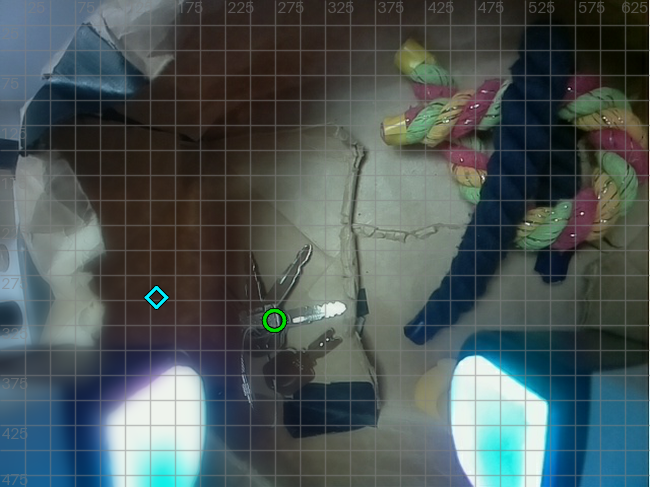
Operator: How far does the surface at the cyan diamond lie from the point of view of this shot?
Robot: Around 17.6 centimeters
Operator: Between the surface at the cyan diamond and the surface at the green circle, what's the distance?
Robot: Around 6.4 centimeters
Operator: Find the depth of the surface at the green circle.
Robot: Around 18.5 centimeters
